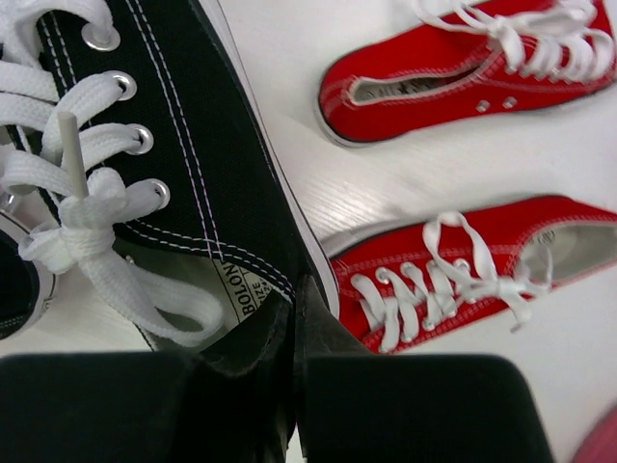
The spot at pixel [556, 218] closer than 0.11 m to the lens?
no

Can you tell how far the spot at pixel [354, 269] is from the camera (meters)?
0.242

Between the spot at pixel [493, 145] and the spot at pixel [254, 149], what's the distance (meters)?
0.230

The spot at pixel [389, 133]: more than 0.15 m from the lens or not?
yes

